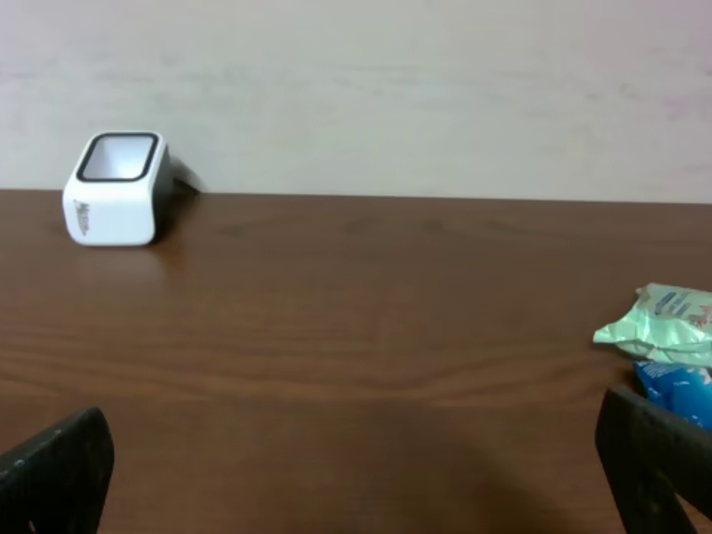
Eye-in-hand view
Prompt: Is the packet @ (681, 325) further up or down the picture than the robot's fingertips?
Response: up

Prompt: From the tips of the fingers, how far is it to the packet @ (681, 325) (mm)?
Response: 333

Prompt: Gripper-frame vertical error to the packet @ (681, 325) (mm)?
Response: down: 104

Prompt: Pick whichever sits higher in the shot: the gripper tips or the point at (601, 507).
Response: the gripper tips

